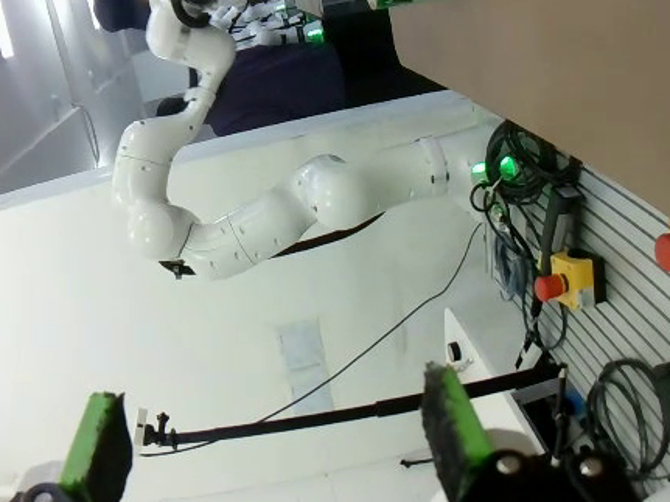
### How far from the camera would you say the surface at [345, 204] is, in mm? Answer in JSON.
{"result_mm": 959}

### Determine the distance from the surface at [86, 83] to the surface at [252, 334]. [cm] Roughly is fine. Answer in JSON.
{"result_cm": 269}

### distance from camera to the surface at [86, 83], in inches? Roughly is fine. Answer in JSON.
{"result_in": 149}

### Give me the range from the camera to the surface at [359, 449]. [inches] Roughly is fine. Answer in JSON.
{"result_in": 108}

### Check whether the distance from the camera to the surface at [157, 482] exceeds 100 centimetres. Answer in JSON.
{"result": true}

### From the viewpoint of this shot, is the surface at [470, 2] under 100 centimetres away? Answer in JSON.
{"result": true}

